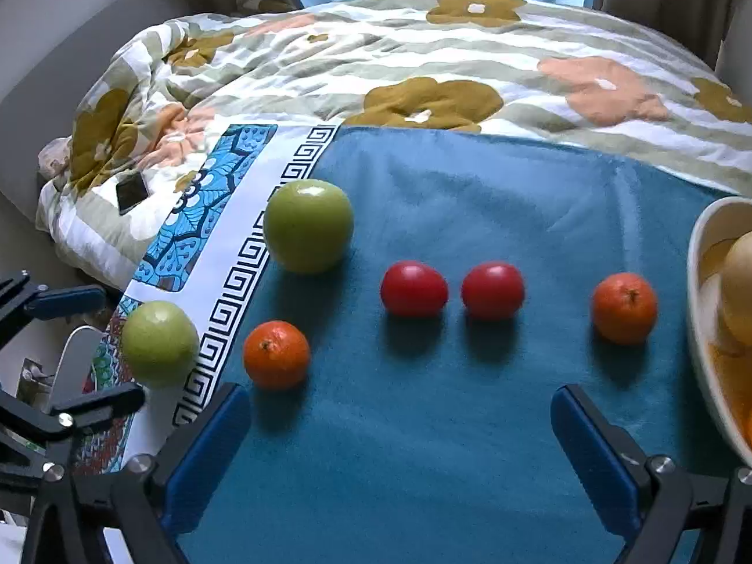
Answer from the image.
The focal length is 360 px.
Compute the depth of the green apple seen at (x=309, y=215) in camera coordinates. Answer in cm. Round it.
It's roughly 18 centimeters from the lens.
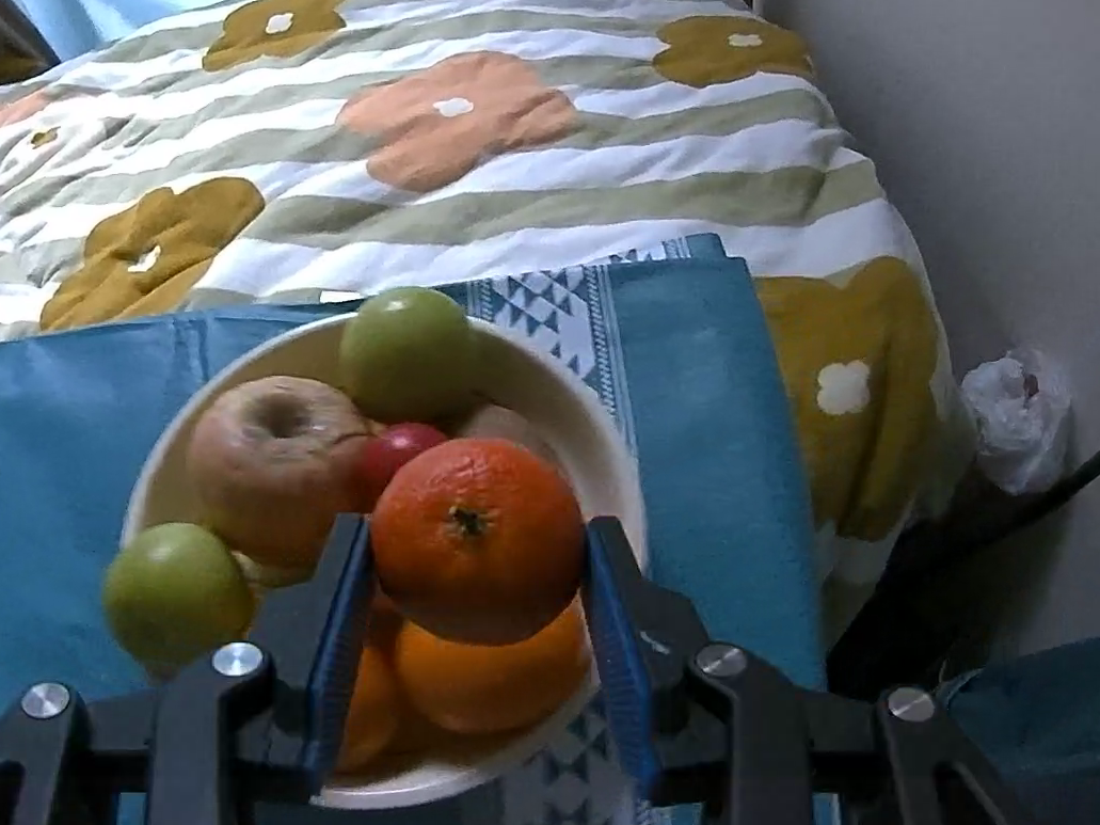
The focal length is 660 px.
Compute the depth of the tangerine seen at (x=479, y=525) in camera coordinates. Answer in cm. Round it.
It's roughly 11 centimeters from the lens.
